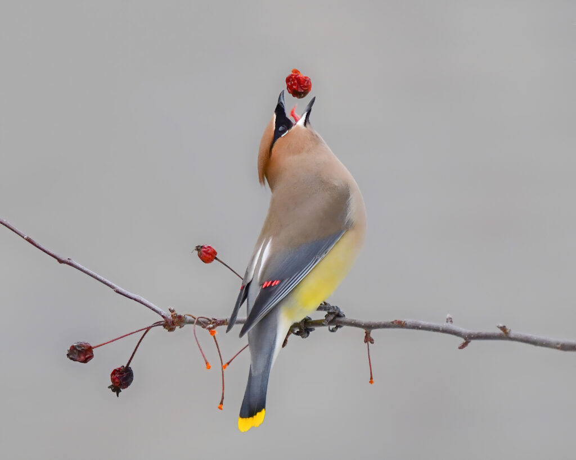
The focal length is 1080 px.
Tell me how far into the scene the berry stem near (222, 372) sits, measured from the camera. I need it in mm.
461 millimeters

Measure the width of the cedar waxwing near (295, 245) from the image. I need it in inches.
1.9 inches

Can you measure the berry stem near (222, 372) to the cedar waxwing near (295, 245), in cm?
8.2 centimeters

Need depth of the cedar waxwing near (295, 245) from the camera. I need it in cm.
51.4 centimeters

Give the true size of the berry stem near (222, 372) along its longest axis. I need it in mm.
32 millimeters

